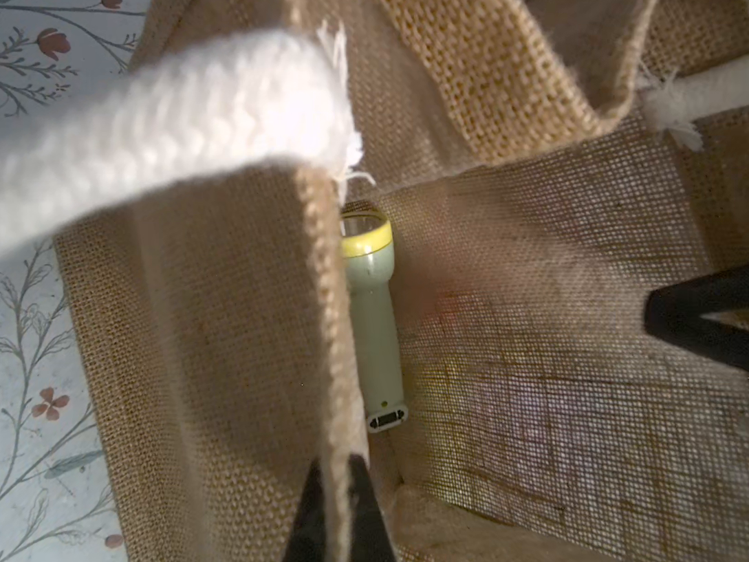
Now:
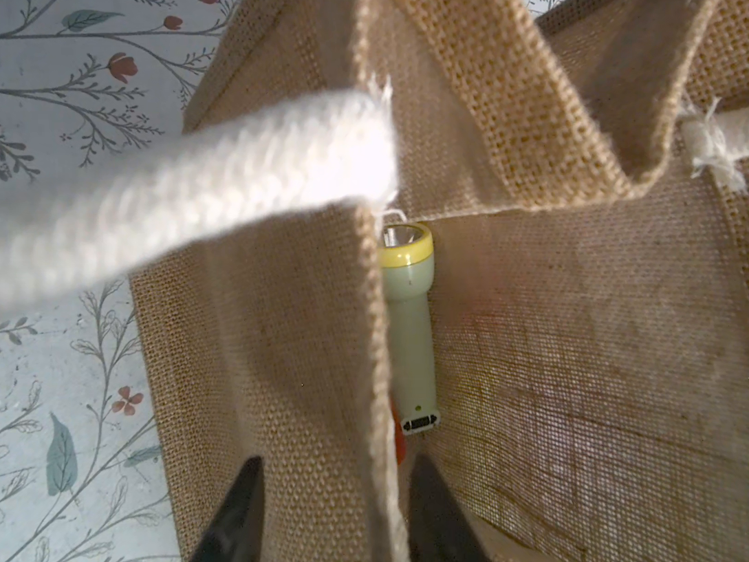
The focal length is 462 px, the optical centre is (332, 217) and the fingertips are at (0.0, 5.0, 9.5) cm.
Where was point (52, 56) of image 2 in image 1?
out of view
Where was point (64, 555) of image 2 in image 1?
out of view
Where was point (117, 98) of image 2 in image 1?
[46, 76]
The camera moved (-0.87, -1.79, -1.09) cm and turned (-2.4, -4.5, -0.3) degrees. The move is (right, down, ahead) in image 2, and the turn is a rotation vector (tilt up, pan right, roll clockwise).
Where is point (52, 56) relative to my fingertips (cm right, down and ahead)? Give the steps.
Same point in image 1: out of view, so can't triangulate
Depth by eye: about 24.8 cm
Right of the camera: about -15.1 cm
Down from the camera: about -8.1 cm
From the fingertips = (right, down, depth) - fingertips = (-15.1, -8.1, 24.8) - (0.0, 5.0, 9.5) = (-15.1, -13.1, 15.3) cm
Between the fingers? no
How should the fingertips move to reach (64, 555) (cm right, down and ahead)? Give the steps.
Same point in image 1: out of view, so can't triangulate
Depth by eye: about 22.2 cm
Right of the camera: about -12.9 cm
Down from the camera: about 15.3 cm
From the fingertips = (right, down, depth) - fingertips = (-12.9, 15.3, 22.2) - (0.0, 5.0, 9.5) = (-12.9, 10.3, 12.7) cm
Between the fingers? no
